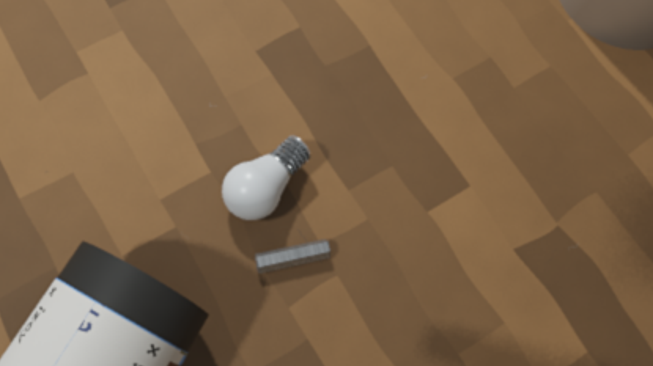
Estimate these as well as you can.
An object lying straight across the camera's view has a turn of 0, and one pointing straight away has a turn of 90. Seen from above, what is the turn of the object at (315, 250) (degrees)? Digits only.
15
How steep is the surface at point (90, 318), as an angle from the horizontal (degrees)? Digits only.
6
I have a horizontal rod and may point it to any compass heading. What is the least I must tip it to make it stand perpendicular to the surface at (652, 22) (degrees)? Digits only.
8
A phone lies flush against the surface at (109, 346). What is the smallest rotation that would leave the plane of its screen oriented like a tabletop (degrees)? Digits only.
15
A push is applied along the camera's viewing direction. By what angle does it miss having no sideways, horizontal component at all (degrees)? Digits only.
21
